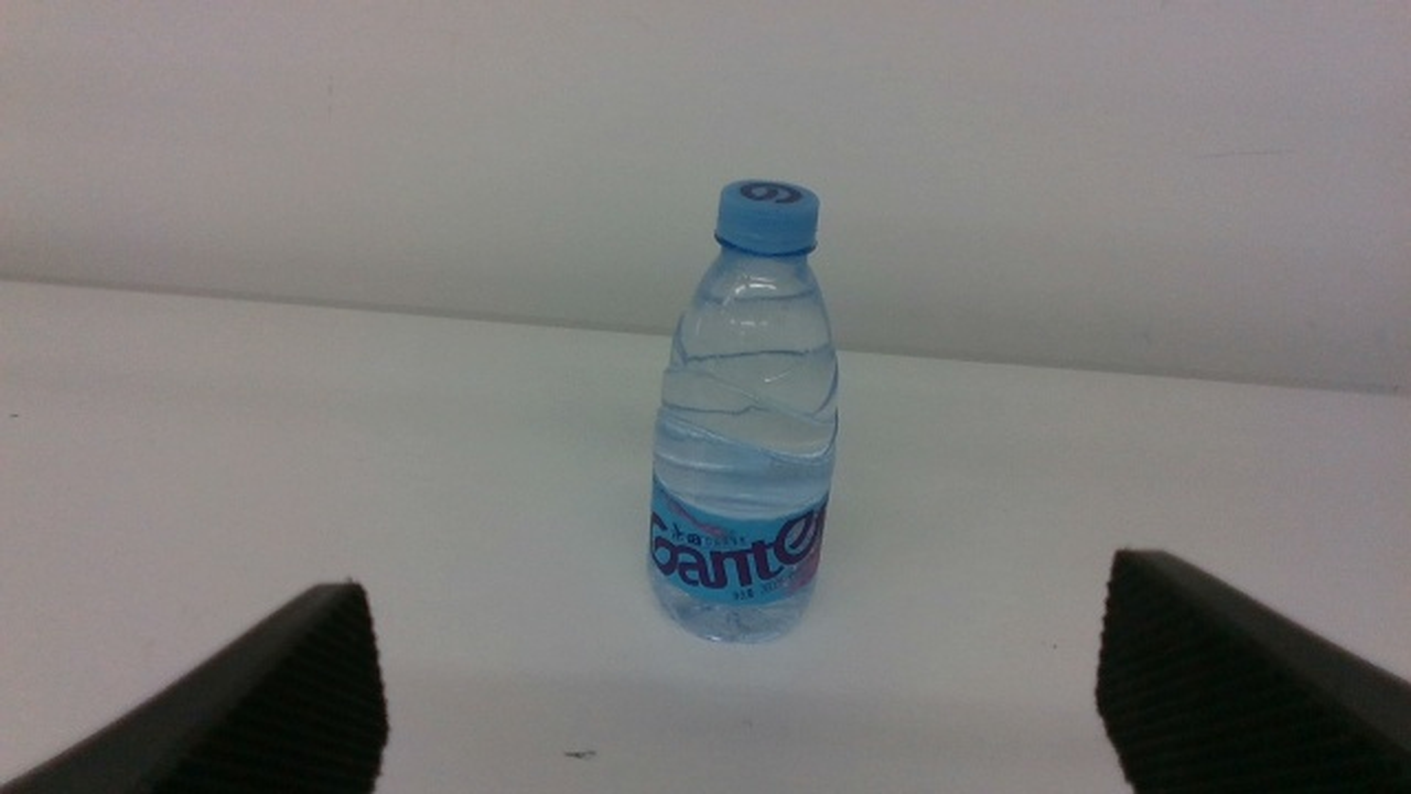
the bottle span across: 6.0 cm
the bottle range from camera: 33.0 cm
